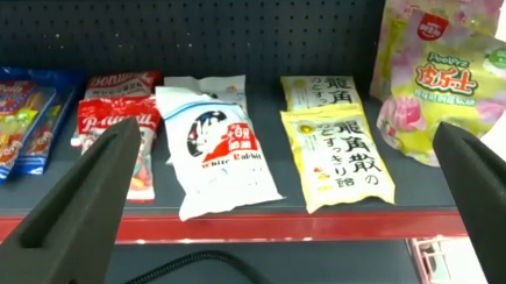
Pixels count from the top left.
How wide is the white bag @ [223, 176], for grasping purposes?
Approximately 4.4 inches.

